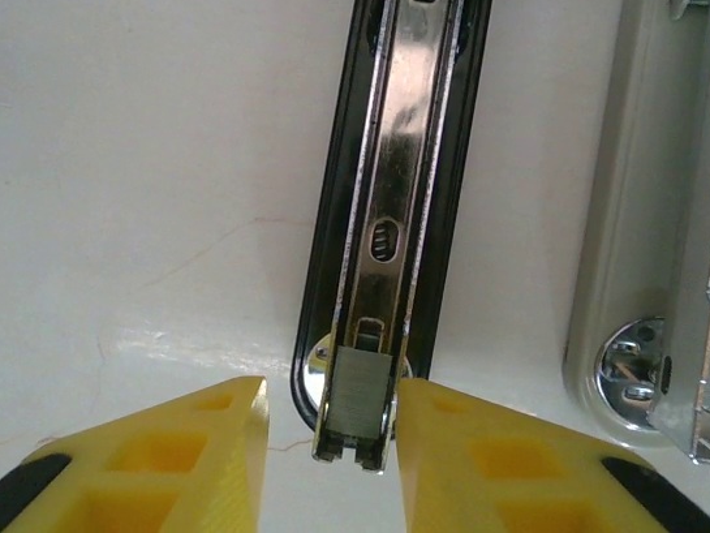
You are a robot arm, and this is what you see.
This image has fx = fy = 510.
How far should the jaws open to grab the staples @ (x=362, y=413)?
1.2 cm

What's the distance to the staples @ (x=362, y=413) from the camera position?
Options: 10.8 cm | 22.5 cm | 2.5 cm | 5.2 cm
10.8 cm

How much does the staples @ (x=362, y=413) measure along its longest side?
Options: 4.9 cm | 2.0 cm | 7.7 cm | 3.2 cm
2.0 cm

